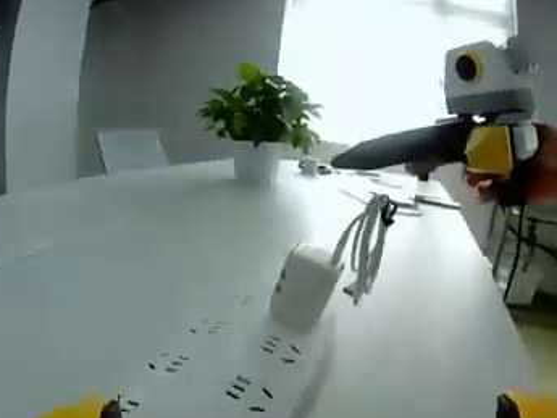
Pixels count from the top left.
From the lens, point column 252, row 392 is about 0.17 m away.
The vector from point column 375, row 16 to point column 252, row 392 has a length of 2.59 m.
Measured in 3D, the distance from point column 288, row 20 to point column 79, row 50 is 1.75 m.
